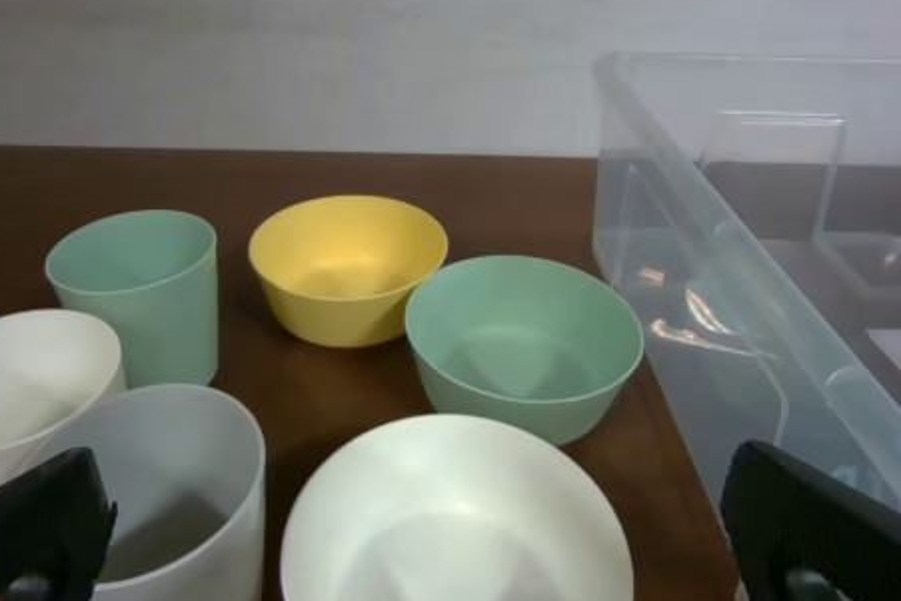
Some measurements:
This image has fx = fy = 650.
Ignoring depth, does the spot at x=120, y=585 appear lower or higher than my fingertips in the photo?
lower
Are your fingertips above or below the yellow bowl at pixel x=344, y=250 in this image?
below
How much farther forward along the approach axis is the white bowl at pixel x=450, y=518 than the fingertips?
~0.126 m
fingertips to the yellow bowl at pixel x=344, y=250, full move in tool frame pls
0.055 m to the left, then 0.124 m down, then 0.330 m forward
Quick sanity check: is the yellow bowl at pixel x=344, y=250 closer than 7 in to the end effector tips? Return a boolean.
false
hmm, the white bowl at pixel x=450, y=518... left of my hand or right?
right
